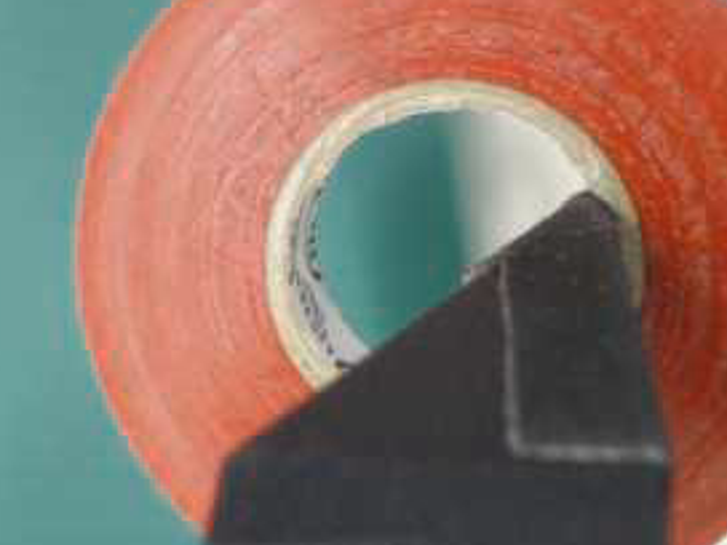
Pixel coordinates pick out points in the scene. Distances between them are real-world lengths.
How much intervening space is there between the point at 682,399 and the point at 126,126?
0.179ft

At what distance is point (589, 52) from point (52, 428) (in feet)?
0.363

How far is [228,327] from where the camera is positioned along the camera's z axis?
154mm

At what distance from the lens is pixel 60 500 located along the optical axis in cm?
23.4

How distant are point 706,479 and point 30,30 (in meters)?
0.124

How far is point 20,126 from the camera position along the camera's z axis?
0.775 ft

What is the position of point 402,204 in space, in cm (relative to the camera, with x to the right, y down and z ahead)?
(0.5, -1.0, 24.3)

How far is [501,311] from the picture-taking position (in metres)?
0.109

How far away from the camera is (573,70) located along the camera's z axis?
0.497 ft

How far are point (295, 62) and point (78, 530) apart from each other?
102 mm

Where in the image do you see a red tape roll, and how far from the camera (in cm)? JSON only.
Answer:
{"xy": [466, 30], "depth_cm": 15.1}

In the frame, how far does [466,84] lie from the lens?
152mm

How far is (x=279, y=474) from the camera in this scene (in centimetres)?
8.8

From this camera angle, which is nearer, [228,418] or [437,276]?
[228,418]

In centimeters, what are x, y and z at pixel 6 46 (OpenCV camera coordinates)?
(-4.9, -3.1, 23.7)

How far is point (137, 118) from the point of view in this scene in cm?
15.3
